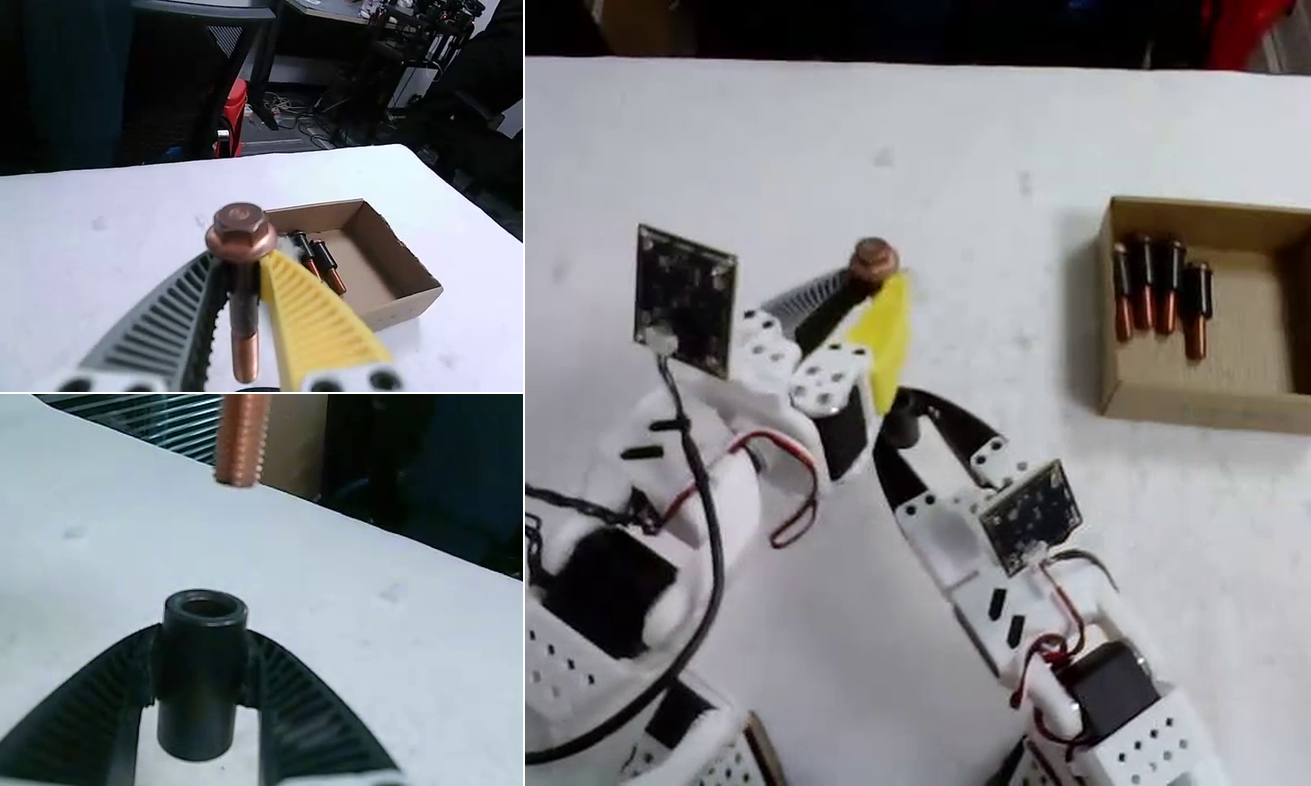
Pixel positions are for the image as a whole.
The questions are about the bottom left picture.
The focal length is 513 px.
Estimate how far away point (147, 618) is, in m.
0.327
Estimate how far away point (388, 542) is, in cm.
43.5
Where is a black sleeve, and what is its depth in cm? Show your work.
Location: (200, 673)
Opposite edges: (188, 759), (208, 590)
Size in pixels = √((208 − 188)² + (759 − 590)²) = 170 px
Physical size ≈ 4.1 cm
Depth = focal length × physical size ÷ size in pixels = 513 × 4.1 ÷ 170 = 12.4 cm
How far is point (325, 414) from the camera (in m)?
1.119
